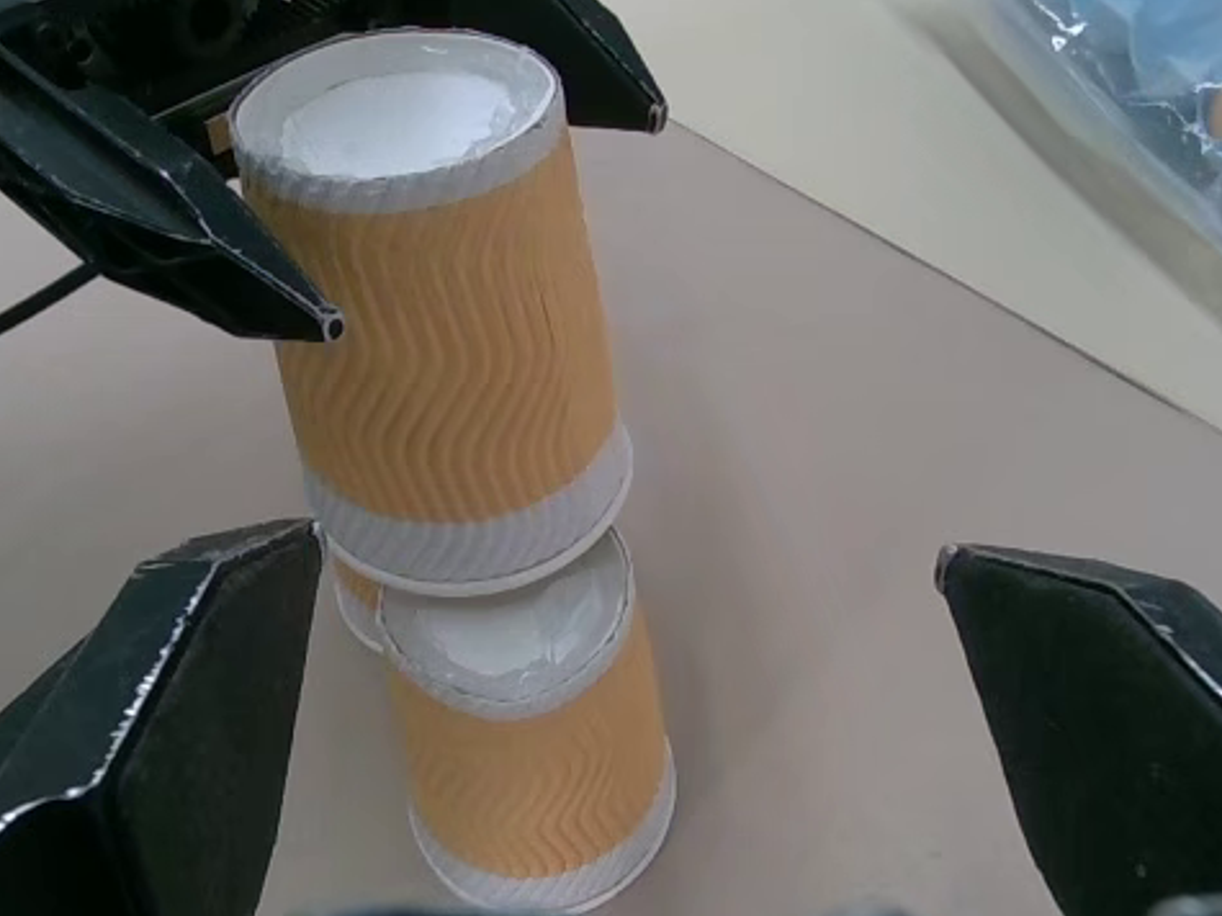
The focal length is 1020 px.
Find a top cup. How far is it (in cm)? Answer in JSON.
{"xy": [407, 165], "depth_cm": 14.7}
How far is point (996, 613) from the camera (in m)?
0.092
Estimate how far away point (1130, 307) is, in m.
0.382
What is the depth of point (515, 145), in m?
0.152
